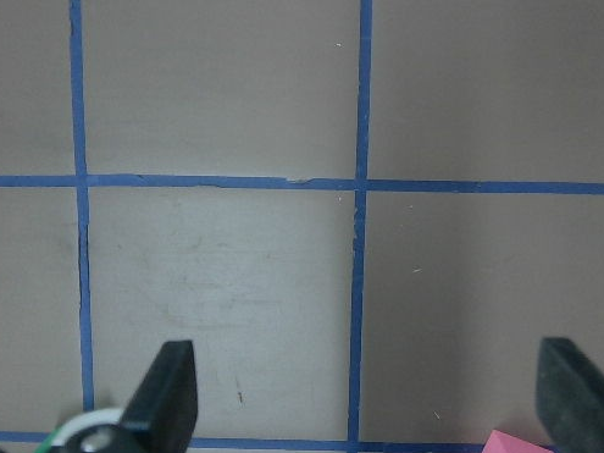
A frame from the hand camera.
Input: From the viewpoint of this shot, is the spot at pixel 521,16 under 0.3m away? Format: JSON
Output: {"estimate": false}
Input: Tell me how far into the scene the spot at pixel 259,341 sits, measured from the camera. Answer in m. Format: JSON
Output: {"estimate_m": 0.504}
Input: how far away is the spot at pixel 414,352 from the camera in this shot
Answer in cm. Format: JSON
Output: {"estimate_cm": 49.9}
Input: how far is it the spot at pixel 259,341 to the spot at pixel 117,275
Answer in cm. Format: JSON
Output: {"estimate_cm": 13.5}
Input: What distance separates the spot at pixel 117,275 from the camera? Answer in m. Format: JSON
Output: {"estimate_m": 0.500}
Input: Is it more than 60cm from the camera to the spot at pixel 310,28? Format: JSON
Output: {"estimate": false}
